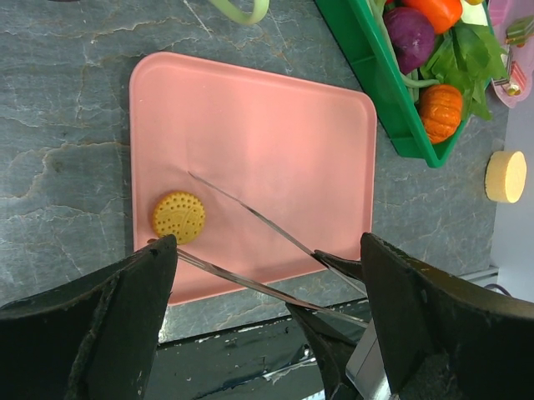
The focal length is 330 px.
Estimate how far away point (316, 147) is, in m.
0.389
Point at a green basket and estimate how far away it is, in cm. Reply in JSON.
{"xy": [349, 18], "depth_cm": 35.2}
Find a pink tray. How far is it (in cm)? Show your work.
Position in the image: (286, 143)
Edge pixels: (227, 268), (267, 72)
Apparent size = sqrt((267 - 227)^2 + (268 - 72)^2) = 200 px
Physical size ≈ 20.4 cm
Distance = focal length * physical size / apparent size = 330 * 20.4 / 200 = 33.7 cm
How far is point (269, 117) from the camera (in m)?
0.346
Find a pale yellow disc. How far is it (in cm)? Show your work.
Position in the image: (178, 216)
Edge pixels: (155, 208), (204, 226)
Apparent size = sqrt((204 - 155)^2 + (226 - 208)^2) = 52 px
Physical size ≈ 4.7 cm
Distance = focal length * physical size / apparent size = 330 * 4.7 / 52 = 29.8 cm
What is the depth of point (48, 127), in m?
0.238
